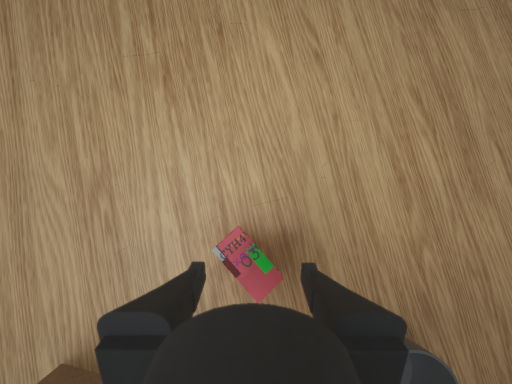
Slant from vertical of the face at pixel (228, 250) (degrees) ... 90
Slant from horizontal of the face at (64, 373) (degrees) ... 90
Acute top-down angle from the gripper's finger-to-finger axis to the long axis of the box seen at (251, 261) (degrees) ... 47
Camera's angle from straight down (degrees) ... 9
